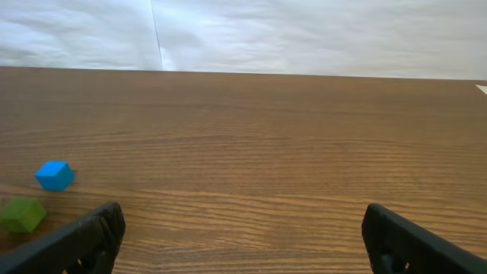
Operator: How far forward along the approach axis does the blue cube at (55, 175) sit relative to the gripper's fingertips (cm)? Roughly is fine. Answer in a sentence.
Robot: For the fingertips to be even with the blue cube at (55, 175), the arm must advance 17cm.
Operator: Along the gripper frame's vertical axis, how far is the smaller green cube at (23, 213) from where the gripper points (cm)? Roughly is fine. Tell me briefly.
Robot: Move 12cm down.
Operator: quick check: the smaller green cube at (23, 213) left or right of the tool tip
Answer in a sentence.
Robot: Measured against the claw, the smaller green cube at (23, 213) lies left.
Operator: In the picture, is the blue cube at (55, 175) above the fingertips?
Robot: Yes.
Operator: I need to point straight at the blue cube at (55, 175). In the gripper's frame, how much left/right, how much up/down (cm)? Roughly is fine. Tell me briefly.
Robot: Move 23cm to the left and 11cm down.
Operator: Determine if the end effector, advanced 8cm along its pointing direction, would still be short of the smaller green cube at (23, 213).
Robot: yes
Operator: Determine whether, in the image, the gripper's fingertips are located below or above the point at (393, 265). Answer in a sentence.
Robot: In the image, the gripper's fingertips are above the point at (393, 265).
